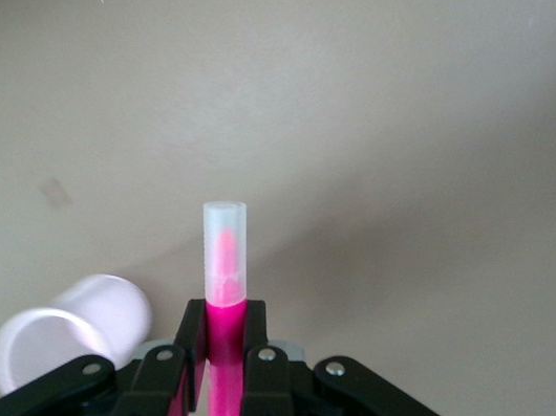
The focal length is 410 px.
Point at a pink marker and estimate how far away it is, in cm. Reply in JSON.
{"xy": [222, 216], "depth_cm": 14.1}
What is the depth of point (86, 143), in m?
0.394
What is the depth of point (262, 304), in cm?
15.6
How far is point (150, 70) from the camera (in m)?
0.383
